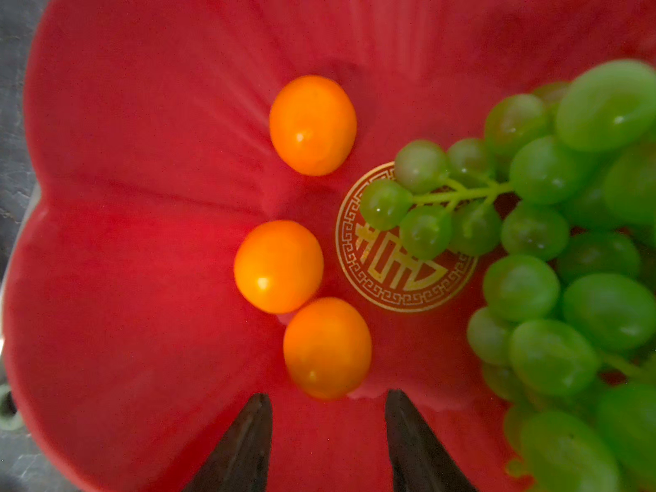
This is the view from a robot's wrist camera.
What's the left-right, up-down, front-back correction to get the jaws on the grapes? Estimate: 7.5cm right, 4.5cm up and 1.4cm forward.
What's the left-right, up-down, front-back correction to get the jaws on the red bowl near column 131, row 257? Estimate: 6.8cm left, 3.9cm up and 2.7cm forward.
